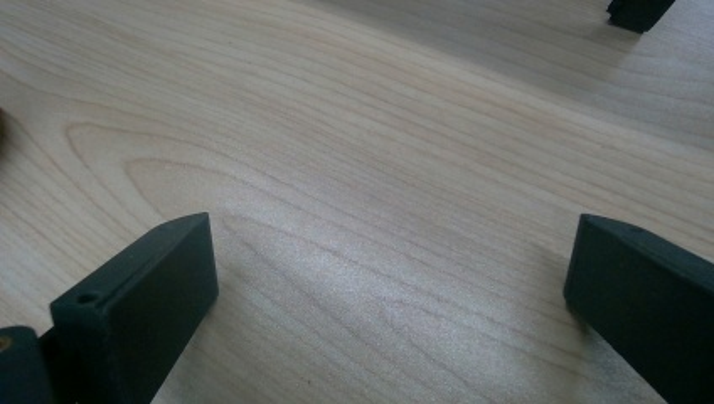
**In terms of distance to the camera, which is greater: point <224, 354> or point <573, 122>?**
Point <573, 122> is farther.

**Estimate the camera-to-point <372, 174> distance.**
About 3.5 inches from the camera.

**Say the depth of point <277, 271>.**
Roughly 3.0 inches from the viewpoint.

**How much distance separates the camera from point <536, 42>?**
4.2 inches.

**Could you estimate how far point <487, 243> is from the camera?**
3.1 inches or so.

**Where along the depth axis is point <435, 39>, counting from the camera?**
Its depth is about 4.3 inches.

